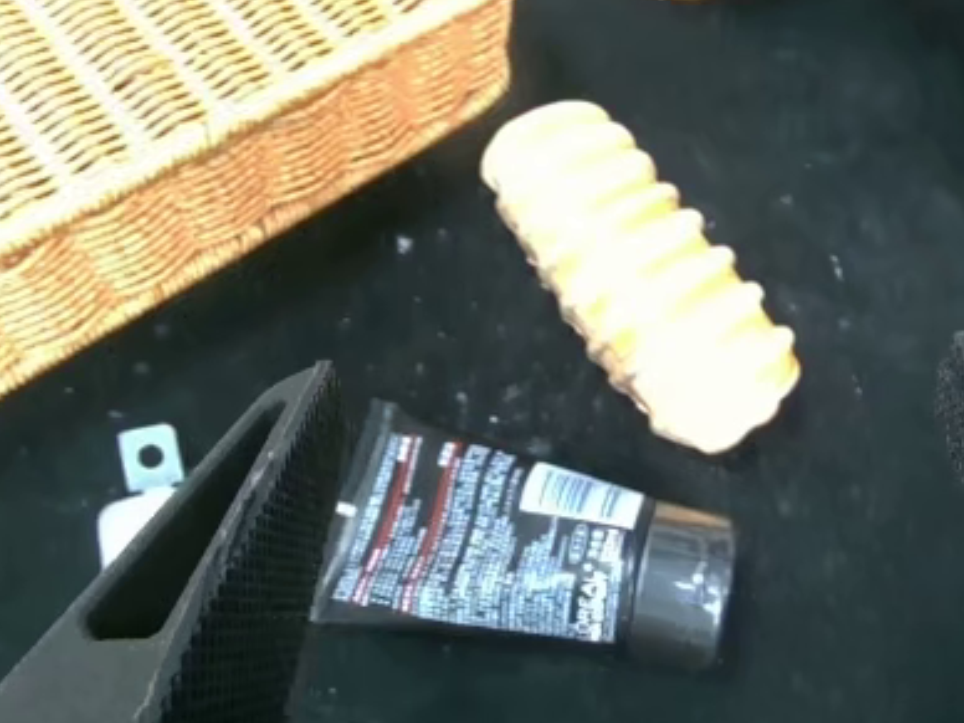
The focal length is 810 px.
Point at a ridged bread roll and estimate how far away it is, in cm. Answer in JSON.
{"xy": [694, 354], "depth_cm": 27.4}
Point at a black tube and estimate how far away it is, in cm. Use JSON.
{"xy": [483, 542], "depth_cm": 24.8}
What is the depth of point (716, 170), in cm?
34.5
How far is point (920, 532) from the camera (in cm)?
30.2
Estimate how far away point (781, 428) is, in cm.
30.8
